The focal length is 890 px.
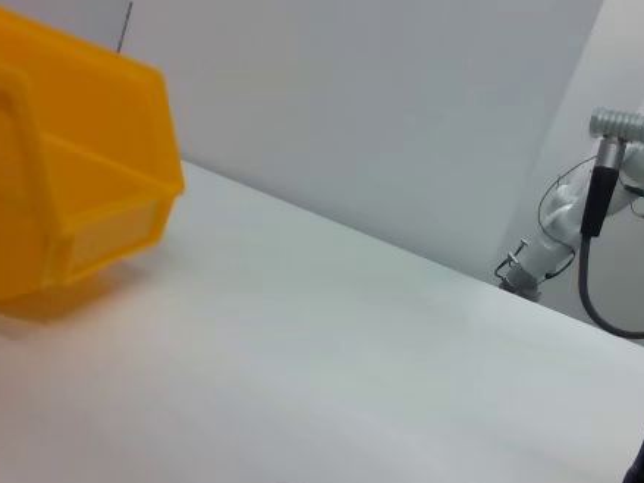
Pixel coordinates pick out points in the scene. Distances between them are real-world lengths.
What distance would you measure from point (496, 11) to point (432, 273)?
0.767ft

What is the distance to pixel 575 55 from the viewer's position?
30.44 inches

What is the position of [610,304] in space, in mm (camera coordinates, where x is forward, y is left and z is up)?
(2660, -846, -185)

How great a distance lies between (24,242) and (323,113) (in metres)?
0.452

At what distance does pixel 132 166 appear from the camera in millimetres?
523

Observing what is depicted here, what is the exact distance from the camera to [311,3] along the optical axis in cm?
80.0

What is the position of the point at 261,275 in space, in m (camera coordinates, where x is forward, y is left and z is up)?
(0.618, 0.042, -0.023)

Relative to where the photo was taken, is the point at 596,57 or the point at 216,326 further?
the point at 596,57

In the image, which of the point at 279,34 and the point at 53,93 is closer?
the point at 53,93

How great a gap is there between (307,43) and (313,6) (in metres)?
0.033

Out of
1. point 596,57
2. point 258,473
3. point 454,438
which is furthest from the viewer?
point 596,57

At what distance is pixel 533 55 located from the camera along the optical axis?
0.779m

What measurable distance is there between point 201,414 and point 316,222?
396 mm

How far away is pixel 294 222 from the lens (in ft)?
2.526

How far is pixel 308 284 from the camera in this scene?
0.635 m

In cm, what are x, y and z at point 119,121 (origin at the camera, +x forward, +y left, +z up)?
(51.9, 11.8, 7.0)

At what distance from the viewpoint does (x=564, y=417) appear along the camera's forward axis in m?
0.562

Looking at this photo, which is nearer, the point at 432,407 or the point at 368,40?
the point at 432,407

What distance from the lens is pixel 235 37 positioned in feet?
2.689

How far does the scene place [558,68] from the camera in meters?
0.779

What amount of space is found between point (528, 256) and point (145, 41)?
1464 millimetres

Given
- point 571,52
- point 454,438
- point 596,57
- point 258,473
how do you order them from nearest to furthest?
point 258,473 → point 454,438 → point 571,52 → point 596,57

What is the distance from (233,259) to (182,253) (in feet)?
0.130
